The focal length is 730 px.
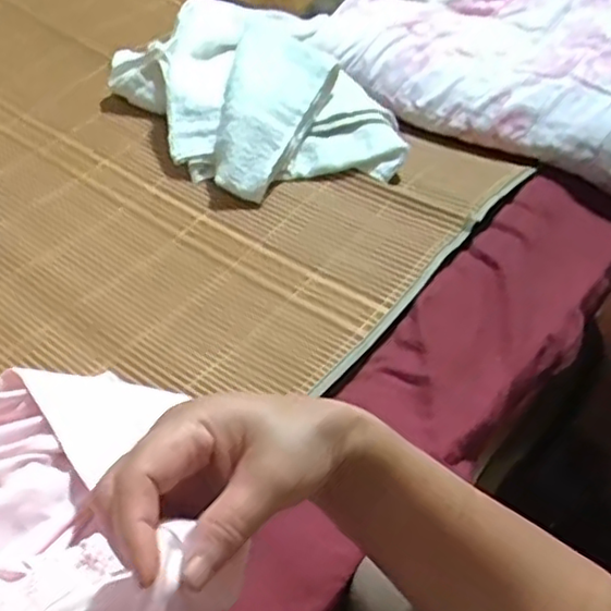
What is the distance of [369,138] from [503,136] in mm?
137

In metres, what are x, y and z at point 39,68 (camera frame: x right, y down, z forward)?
(-0.325, -0.284, 0.914)

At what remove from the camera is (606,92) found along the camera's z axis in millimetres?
769

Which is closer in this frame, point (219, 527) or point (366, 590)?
point (219, 527)

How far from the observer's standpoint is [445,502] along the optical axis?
38.8 centimetres

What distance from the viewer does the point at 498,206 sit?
2.414ft

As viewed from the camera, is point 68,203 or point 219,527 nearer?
point 219,527

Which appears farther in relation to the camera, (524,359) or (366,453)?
(524,359)

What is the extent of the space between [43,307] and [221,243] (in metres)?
0.176

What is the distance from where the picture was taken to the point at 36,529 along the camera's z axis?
0.441 metres

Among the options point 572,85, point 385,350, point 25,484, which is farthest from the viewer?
point 572,85

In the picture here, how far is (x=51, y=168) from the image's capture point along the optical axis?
0.778m

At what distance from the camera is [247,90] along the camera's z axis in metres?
0.772

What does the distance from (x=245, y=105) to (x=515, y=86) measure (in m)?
0.280

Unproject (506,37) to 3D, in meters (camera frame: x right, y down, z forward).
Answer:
(0.215, -0.283, 0.851)

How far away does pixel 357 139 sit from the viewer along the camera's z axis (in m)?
0.776

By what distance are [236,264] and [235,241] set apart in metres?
0.033

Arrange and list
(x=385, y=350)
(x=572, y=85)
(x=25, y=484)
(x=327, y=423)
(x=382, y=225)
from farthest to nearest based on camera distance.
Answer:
(x=572, y=85) > (x=382, y=225) > (x=385, y=350) > (x=25, y=484) > (x=327, y=423)

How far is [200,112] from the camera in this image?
0.777 m

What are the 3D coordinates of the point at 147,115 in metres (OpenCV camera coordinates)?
(-0.177, -0.207, 0.835)

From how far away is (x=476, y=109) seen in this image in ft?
2.641

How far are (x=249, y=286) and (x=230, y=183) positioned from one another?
12.8 centimetres

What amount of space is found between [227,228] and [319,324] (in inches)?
6.20
